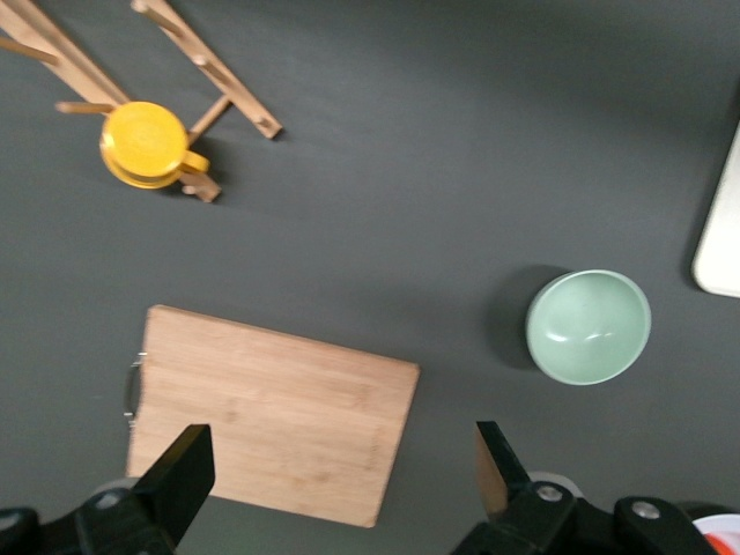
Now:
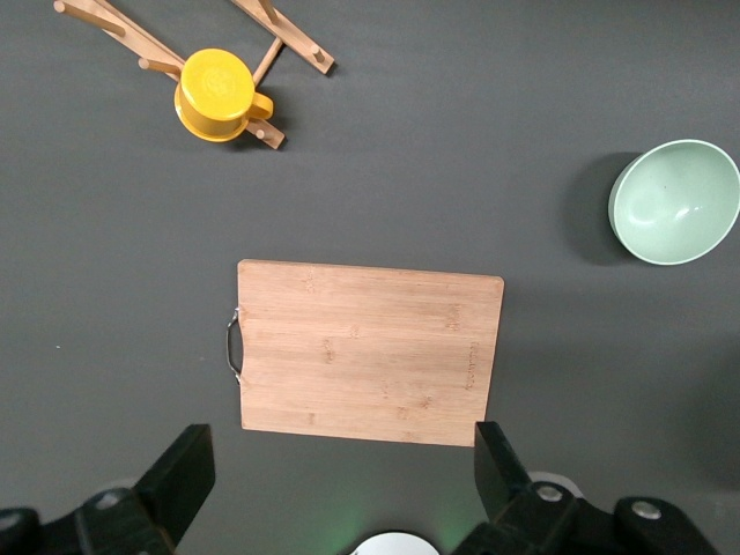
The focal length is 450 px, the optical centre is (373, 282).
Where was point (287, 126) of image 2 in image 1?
[225, 180]
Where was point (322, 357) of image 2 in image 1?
[223, 417]
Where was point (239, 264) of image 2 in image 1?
[152, 309]
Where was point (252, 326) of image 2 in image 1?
[155, 374]
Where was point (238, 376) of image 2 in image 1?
[132, 422]
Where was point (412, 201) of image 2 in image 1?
[339, 277]
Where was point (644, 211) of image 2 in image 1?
[559, 327]
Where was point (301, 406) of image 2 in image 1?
hidden
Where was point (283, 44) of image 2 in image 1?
[231, 102]
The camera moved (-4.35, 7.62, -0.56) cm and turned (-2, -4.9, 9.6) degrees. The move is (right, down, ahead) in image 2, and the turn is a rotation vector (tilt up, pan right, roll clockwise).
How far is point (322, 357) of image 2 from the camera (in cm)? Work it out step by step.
In image 1: (223, 417)
Lens distortion: small
Corrected for the turn = (223, 417) rotated by (2, 4.9, -9.6) degrees = (288, 416)
Parallax in y = 416 − 357 = 59 px
Pixels from centre = 416 − 282 = 134 px
Depth = (focal length × move down − pixels from centre × move ahead) / parallax = (450 × 7.62 − 134 × (-0.56)) / 59 = (3429 − (-75.04)) / 59 = 3504.04 / 59 = 59.4 cm
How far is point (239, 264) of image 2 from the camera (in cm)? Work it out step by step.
In image 1: (152, 309)
Lens distortion: small
Corrected for the turn = (152, 309) rotated by (2, 4.9, -9.6) degrees = (204, 325)
Parallax in y = 325 − 264 = 61 px
Pixels from centre = 325 − 282 = 43 px
Depth = (focal length × move down − pixels from centre × move ahead) / parallax = (450 × 7.62 − 43 × (-0.56)) / 61 = (3429 − (-24.08)) / 61 = 3453.08 / 61 = 56.6 cm
